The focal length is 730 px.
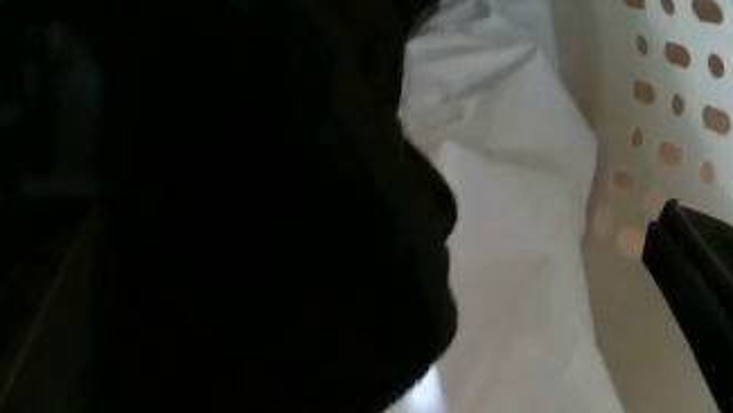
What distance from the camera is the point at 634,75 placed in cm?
51.5

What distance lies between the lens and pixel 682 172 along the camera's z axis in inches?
19.32

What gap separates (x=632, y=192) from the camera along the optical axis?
51.2cm

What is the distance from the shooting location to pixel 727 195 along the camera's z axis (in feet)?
1.504

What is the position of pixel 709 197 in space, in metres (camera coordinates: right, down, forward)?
(0.216, -0.005, 0.470)

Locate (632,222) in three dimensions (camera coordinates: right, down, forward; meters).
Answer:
(0.180, 0.011, 0.502)

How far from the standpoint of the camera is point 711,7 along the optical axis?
0.446m

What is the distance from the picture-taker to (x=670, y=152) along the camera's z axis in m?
0.499

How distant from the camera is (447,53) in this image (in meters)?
0.449

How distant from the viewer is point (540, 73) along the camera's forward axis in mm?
460

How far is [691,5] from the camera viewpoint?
0.460 meters

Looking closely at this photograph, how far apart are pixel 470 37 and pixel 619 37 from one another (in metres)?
0.126

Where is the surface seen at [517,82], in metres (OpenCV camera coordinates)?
(0.091, -0.074, 0.453)
